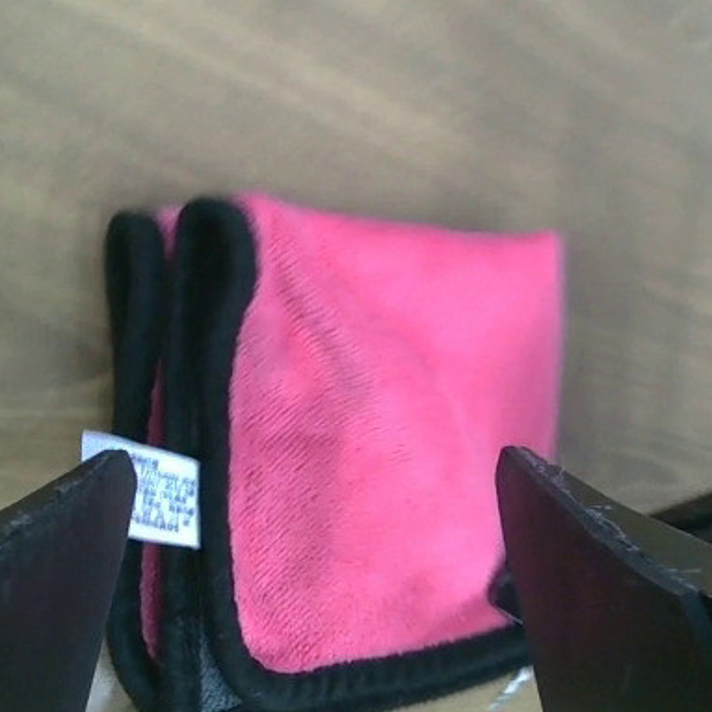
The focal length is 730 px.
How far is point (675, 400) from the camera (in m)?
0.320
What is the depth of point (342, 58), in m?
0.232
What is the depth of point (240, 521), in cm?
19.4
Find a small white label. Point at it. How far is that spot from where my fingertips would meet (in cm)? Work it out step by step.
Where the fingertips would meet: at (311, 467), depth ≈ 14.9 cm
Small white label: at (168, 476), depth ≈ 17.8 cm
Forward = object depth - fingertip depth = 17.8 - 14.9 = 2.9 cm
Right of the fingertips ≈ -3.6 cm
Down from the fingertips ≈ 0.6 cm
Distance = √(forward² + right² + down²) = √(2.9² + (-3.6)² + 0.6²) = 4.7 cm
